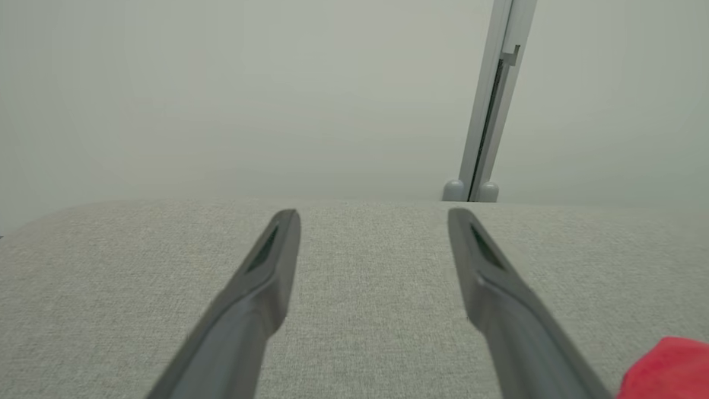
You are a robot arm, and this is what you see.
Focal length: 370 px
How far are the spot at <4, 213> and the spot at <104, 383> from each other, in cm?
About 81.1 cm.
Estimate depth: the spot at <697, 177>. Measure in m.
Depth: 0.731 m.
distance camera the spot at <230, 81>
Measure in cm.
Estimated at 65.2 cm.
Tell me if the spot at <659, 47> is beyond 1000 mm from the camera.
no
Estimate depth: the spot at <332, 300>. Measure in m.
I'd say 0.268 m.
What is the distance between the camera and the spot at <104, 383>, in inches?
It's 8.4 in away.
